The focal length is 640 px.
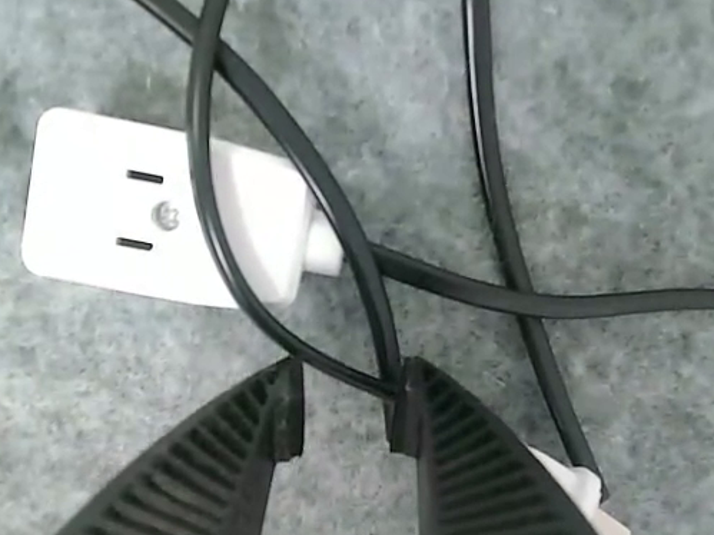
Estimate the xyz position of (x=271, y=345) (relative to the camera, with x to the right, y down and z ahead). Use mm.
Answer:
(-19, 17, 139)

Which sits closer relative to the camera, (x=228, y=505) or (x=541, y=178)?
(x=228, y=505)

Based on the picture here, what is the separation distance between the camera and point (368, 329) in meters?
0.140

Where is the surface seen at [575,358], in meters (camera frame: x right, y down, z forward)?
(0.049, 0.020, 0.143)

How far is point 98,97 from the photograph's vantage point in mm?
129

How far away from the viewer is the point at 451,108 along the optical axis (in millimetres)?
133

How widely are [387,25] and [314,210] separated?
0.137 ft

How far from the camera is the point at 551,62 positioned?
13.2 centimetres

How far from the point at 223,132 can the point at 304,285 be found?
0.035 m

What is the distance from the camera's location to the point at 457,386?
118 mm

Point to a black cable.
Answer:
(195,133)

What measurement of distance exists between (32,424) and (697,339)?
0.147 metres

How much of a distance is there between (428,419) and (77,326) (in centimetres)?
7.7

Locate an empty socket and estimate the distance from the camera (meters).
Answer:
(132,212), 0.114 meters

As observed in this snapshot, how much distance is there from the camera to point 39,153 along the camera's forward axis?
0.370ft

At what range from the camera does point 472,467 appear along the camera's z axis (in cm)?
9.8

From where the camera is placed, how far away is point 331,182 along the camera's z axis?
11.5 cm

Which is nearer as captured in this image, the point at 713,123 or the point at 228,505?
the point at 228,505

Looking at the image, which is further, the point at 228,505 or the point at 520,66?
the point at 520,66
